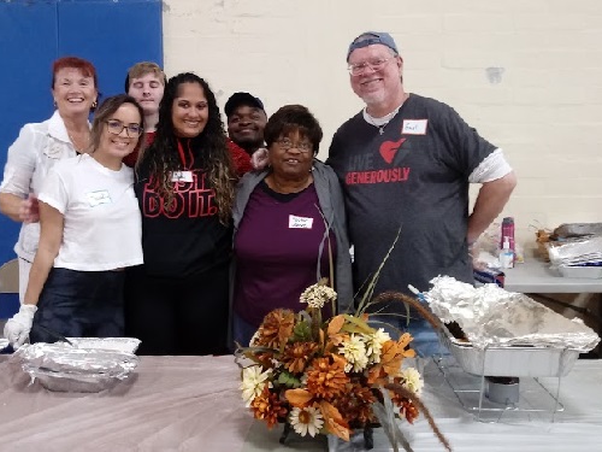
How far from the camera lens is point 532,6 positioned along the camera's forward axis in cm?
338

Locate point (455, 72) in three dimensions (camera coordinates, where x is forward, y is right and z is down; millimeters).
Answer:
(3396, 836, -830)

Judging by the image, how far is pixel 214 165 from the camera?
2089mm

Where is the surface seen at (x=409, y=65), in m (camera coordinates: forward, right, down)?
(3.39, 0.59, -0.87)

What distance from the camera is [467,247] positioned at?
2.07 meters

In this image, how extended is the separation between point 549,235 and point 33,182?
254 cm

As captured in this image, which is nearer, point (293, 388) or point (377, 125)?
point (293, 388)

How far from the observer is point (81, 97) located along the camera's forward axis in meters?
2.37

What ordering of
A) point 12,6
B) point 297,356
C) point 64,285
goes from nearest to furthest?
point 297,356
point 64,285
point 12,6

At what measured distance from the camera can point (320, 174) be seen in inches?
81.4

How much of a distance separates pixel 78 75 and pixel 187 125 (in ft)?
2.04

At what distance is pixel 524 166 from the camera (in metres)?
3.48

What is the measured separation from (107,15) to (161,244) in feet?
5.58

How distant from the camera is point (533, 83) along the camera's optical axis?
3.43 m

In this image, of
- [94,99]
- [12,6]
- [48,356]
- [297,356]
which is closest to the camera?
[297,356]

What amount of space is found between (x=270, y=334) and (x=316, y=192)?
0.91 meters

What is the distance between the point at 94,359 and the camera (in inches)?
58.5

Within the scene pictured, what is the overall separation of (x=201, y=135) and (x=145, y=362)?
0.85 m

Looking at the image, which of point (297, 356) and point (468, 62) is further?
point (468, 62)

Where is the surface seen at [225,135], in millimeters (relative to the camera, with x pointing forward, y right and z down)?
(2225, -275, -329)

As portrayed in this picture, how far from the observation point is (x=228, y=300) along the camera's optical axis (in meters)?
2.16

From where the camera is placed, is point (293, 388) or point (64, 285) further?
point (64, 285)

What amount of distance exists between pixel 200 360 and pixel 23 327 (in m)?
0.57
